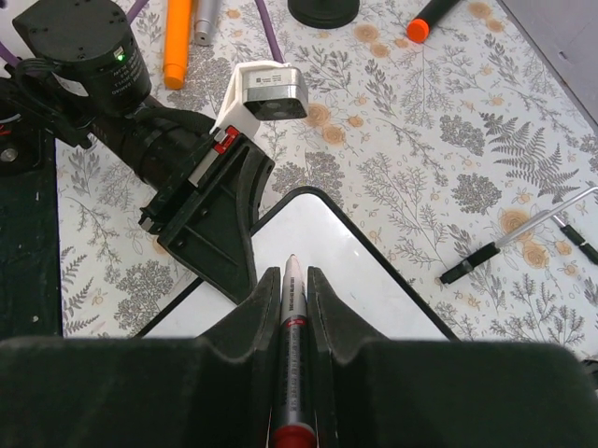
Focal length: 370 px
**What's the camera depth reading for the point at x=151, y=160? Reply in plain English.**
27.1 cm.

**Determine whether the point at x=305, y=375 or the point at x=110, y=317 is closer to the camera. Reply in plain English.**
The nearer one is the point at x=305, y=375.

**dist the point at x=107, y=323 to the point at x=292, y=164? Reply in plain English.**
Best guess: 27.5 cm.

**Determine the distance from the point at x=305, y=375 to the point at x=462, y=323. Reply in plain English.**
Straight line: 35.3 cm.

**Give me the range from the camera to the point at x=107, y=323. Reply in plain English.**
Close to 37.8 cm.

